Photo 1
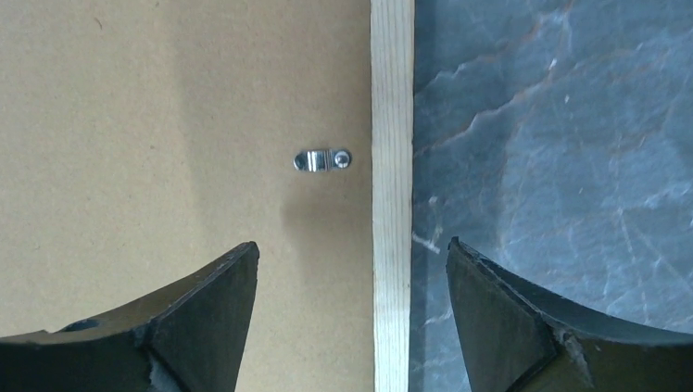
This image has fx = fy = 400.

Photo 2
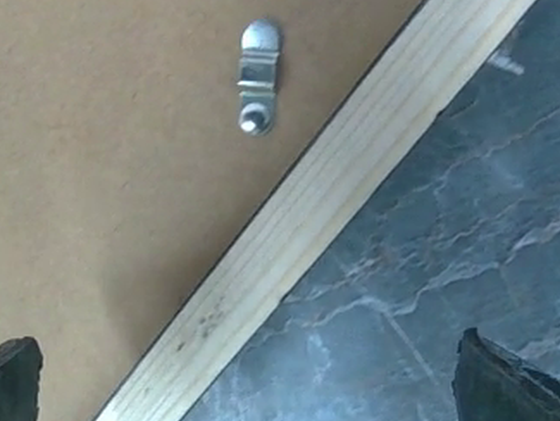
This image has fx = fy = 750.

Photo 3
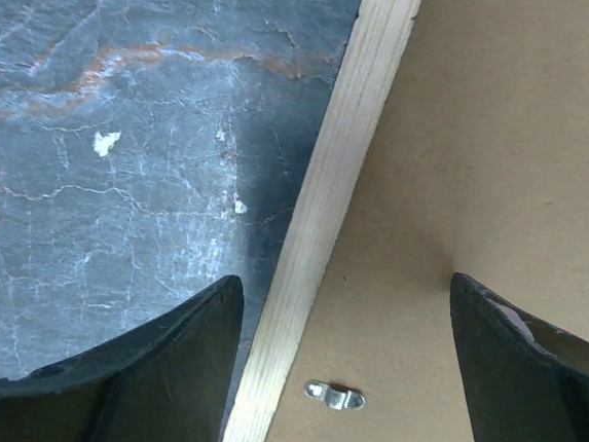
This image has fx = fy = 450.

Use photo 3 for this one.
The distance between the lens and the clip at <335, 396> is 17.3 cm.
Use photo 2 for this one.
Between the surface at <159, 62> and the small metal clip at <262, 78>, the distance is 2.4 cm.
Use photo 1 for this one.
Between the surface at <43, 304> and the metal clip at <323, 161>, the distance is 17.5 cm.
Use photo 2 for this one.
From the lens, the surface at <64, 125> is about 17.3 cm away.
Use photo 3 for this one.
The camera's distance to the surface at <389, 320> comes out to 16.0 cm.
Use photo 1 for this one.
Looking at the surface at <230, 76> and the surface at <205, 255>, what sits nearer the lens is the surface at <230, 76>.
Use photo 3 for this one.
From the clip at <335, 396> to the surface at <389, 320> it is 4.0 cm.
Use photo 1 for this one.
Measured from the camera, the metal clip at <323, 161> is 16.5 cm away.
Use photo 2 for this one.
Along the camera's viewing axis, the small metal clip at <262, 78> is 16.1 cm out.
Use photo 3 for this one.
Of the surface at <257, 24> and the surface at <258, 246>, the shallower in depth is the surface at <257, 24>.
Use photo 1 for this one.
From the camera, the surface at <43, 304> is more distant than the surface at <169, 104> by 4.5 cm.
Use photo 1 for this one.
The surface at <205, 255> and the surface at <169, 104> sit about 6.8 cm from each other.
